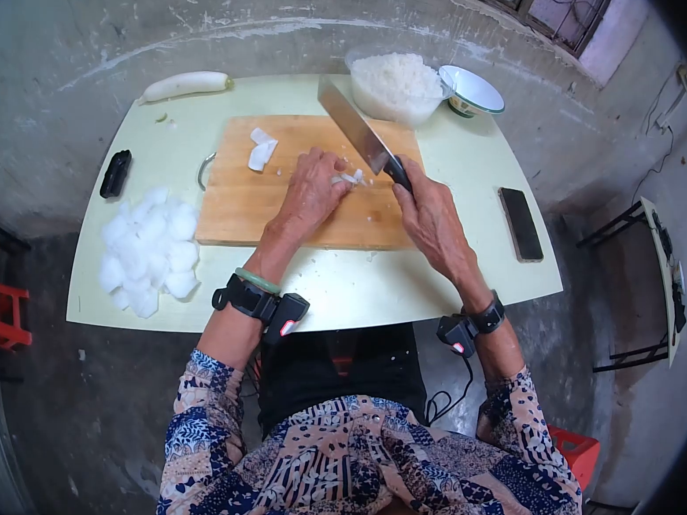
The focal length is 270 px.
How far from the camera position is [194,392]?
0.25 meters

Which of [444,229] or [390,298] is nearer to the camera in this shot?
[444,229]

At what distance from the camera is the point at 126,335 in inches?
34.15

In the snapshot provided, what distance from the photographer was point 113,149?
1.287 feet

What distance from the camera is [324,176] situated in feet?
1.12

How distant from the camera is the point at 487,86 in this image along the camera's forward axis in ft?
1.76

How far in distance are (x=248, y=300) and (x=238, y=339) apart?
52mm

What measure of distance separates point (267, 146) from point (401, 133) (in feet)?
0.85

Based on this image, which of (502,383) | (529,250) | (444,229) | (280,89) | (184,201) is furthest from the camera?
(280,89)

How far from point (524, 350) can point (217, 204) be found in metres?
1.58

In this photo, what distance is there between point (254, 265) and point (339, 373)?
0.38 meters

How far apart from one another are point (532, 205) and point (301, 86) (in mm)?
594

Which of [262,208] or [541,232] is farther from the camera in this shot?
[541,232]

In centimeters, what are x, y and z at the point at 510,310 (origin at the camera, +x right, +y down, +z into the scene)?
(96.9, 30.8, 132.6)

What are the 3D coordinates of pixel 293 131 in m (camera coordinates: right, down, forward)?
(-0.088, -0.229, 0.451)

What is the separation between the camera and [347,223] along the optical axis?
0.41 metres

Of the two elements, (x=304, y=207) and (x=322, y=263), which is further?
(x=322, y=263)

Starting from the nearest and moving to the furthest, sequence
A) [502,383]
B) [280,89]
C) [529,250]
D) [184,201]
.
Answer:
[502,383], [184,201], [529,250], [280,89]

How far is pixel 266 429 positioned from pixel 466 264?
0.46 metres

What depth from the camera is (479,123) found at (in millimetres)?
595

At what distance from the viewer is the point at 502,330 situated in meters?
0.31

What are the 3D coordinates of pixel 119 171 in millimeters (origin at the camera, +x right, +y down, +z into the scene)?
(-446, -172, 385)

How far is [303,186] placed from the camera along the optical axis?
1.109 feet
